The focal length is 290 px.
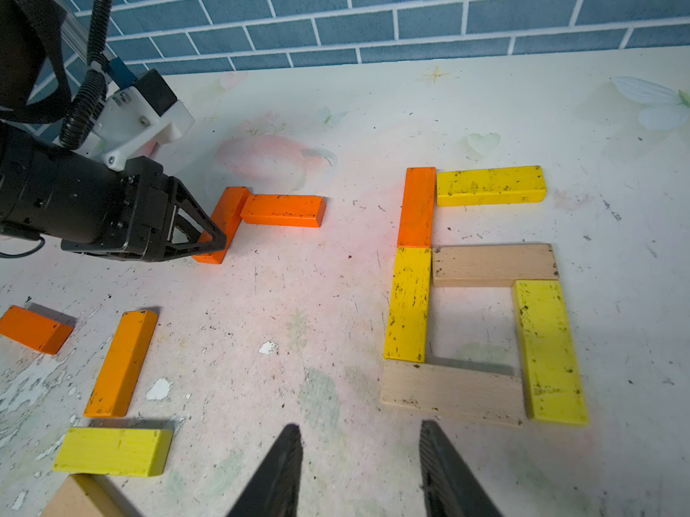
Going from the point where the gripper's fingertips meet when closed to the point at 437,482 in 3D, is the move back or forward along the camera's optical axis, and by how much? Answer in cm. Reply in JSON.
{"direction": "back", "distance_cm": 2.2}

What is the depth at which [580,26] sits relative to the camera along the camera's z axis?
347mm

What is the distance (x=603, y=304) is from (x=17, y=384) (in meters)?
0.534

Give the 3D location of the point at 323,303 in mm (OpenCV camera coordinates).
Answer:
(-19, 38, 260)

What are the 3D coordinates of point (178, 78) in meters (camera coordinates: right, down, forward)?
(-0.318, -0.322, 0.576)

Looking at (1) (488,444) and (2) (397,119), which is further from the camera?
(2) (397,119)

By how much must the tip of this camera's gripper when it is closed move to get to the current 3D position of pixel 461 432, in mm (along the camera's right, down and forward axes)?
(75, 55, 95)

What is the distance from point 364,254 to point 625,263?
0.204 metres

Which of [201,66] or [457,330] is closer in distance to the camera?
[457,330]

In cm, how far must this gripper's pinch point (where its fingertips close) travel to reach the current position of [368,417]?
12.5

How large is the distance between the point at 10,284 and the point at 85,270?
116 mm

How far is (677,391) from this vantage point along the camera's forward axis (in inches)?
6.80

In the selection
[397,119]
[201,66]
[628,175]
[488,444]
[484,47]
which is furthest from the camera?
[201,66]

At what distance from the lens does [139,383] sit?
0.264m

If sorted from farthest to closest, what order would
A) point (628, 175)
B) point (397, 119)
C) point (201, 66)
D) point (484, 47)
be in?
1. point (201, 66)
2. point (484, 47)
3. point (397, 119)
4. point (628, 175)

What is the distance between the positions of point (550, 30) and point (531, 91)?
99 millimetres

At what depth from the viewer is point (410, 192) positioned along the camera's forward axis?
281 millimetres

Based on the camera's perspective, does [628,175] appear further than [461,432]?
Yes

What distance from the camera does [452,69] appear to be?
0.386 meters

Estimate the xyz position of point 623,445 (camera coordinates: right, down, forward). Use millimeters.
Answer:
(167, 105, 166)

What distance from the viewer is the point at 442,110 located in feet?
1.155

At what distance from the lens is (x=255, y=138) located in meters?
0.414

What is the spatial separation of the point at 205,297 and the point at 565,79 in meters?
0.451

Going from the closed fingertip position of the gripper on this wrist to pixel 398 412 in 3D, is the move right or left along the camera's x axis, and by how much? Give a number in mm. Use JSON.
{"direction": "right", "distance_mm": 35}

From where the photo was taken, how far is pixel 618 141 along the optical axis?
0.273 meters

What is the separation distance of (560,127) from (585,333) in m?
0.206

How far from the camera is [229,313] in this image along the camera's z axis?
0.911 ft
